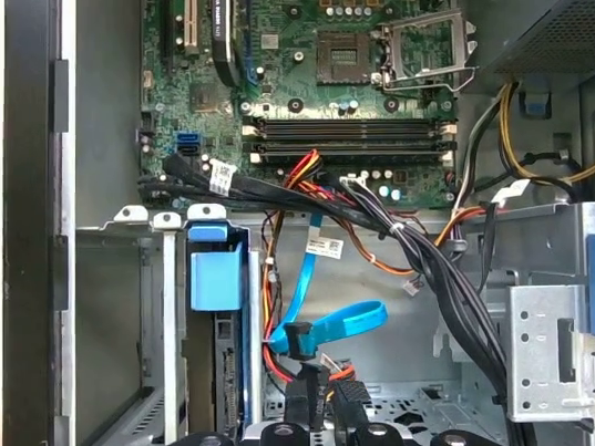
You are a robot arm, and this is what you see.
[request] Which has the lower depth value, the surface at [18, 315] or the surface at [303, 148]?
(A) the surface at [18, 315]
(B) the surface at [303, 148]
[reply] A
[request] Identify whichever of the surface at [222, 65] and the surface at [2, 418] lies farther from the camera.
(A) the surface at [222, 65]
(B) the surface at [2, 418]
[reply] A
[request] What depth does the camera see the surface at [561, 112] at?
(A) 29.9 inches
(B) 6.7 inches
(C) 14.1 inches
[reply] C
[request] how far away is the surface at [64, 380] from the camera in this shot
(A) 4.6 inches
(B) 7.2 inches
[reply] B
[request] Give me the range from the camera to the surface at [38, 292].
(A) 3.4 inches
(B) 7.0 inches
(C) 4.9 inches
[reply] B
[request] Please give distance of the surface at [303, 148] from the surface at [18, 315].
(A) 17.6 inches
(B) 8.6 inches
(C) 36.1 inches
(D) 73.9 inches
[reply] B
